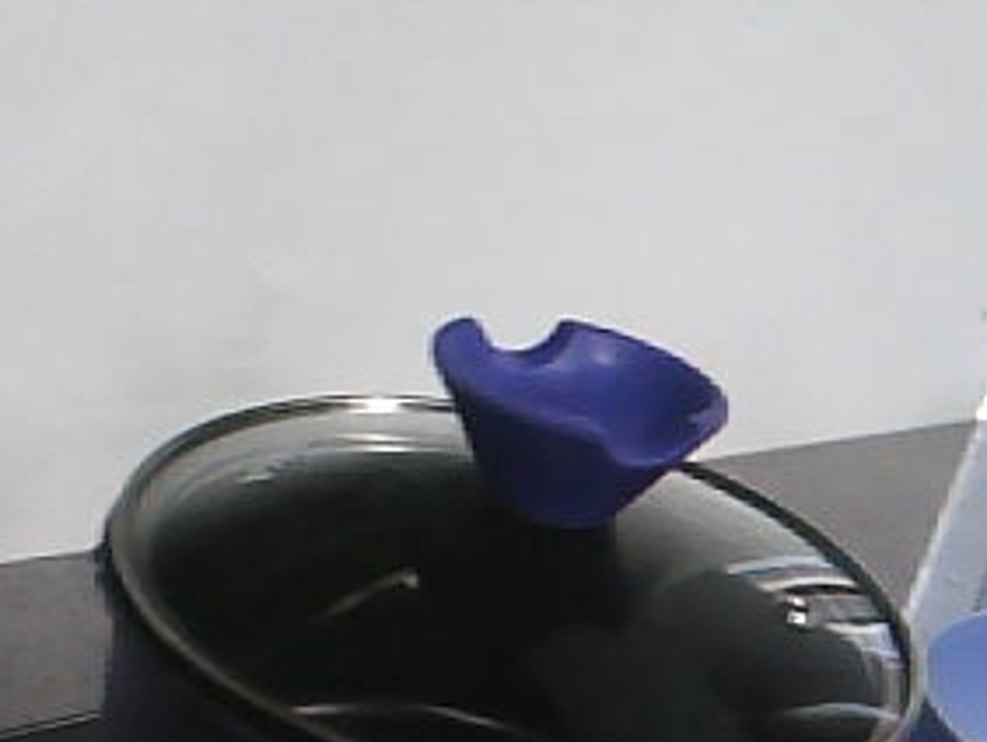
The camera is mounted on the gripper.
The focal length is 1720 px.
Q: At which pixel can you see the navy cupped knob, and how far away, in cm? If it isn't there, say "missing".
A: <582, 411>, 34.6 cm
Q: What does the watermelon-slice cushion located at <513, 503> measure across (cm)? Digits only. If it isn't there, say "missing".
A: missing
